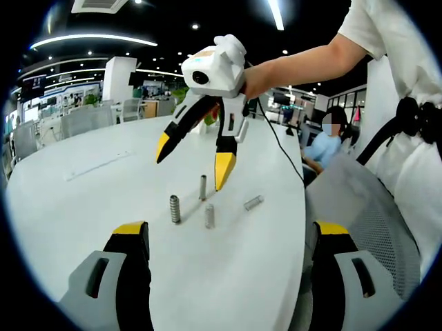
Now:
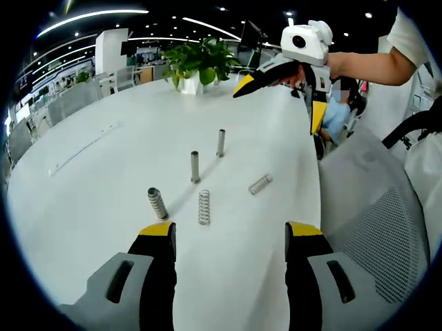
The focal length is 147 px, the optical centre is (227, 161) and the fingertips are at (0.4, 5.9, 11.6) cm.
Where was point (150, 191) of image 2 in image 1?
[172, 197]
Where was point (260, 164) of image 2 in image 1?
[253, 188]
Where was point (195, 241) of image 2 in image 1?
[201, 241]
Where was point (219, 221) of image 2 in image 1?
[221, 228]
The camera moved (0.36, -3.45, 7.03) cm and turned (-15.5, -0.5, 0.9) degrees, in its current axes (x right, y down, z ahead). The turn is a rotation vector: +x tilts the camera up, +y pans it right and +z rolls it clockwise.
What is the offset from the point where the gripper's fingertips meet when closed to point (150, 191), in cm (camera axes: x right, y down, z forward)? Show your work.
Same point in image 1: (172, 197)
Lens distortion: significant, but it mostly cancels in the depth
Without the rotation = (172, 197) rotated by (15.5, 0.5, -0.9) degrees = (175, 157)
Disparity in y = 157 - 191 = -34 px
Pixels from centre = 157 - 161 = -4 px
Depth = (focal length * move down - pixels from centre * move ahead) / disparity = (147 * (-3.45) - (-4) * 7.03) / (-34) = (-507.15 - (-28.12)) / (-34) = -479.03 / (-34) = 14.1 cm
Right of the camera: about -8.4 cm
Down from the camera: about 3.3 cm
From the fingertips = (right, down, depth) - fingertips = (-8.4, 3.3, 14.1) - (0.4, 5.9, 11.6) = (-8.8, -2.6, 2.5) cm
Between the fingers? no
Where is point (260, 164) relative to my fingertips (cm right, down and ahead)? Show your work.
Same point in image 1: (253, 188)
Lens distortion: too large to triangulate
Estimated depth: about 29.5 cm
Right of the camera = (x - centre x) * depth / focal length = (260 - 227) * 29.5 / 147 = 6.6 cm
Down from the camera = (y - centre y) * depth / focal length = (164 - 161) * 29.5 / 147 = 0.6 cm
From the fingertips = (right, down, depth) - fingertips = (6.6, 0.6, 29.5) - (0.4, 5.9, 11.6) = (6.2, -5.3, 17.9) cm
Between the fingers? no
